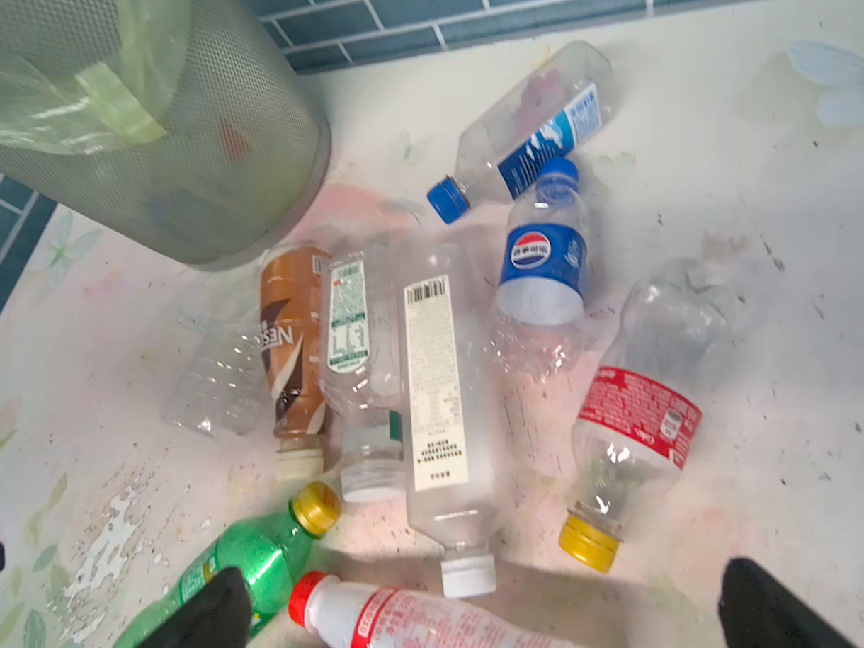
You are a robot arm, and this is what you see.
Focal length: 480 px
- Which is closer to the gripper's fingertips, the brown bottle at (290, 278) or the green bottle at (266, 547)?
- The green bottle
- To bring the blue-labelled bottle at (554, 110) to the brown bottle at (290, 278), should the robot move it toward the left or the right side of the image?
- Left
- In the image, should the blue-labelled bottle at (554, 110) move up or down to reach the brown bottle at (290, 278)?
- Down
